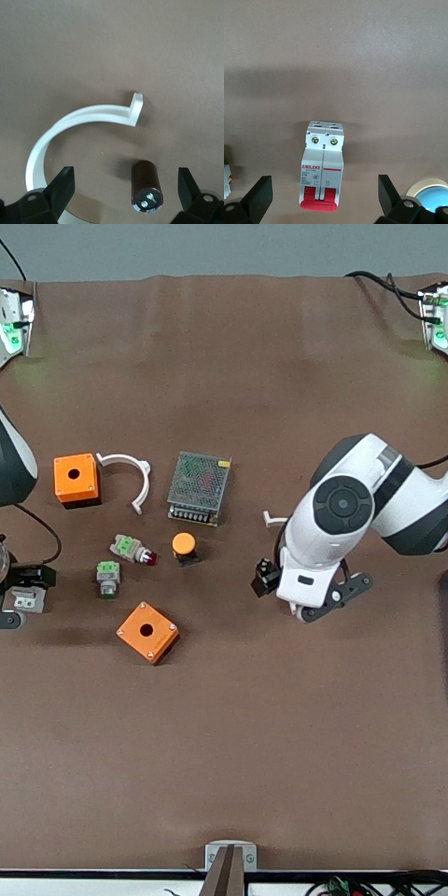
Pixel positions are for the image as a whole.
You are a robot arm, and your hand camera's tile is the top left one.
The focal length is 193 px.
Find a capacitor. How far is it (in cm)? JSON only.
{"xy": [146, 188], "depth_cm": 17.6}
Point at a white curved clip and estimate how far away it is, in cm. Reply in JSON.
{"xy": [79, 122], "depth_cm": 17.2}
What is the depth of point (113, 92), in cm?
19.0
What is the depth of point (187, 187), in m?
0.123
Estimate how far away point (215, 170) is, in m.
0.218
